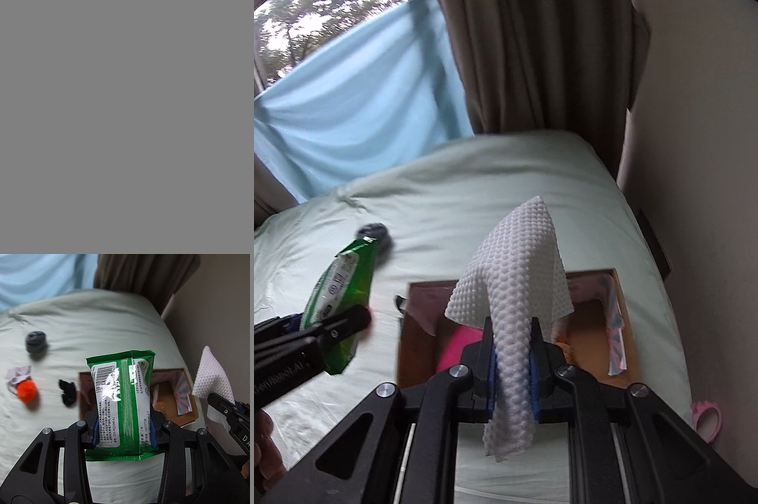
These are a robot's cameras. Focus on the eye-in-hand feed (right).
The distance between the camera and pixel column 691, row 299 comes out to 46.2 cm.
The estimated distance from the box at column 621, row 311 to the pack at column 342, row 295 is 29.4 cm.
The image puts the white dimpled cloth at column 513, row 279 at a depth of 10.8 cm.
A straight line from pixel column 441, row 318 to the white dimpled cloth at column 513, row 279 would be 32.6 cm long.
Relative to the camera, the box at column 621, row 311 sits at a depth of 26.6 cm.
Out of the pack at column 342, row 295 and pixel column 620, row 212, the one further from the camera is pixel column 620, row 212.
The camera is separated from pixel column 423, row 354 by 33.1 cm.
